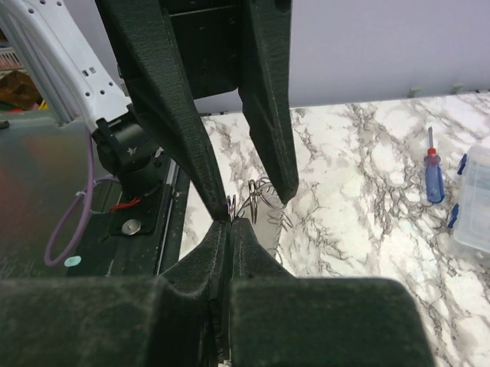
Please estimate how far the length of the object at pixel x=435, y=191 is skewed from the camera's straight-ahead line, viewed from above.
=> Roughly 23°
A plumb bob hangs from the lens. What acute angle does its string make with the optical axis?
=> Roughly 46°
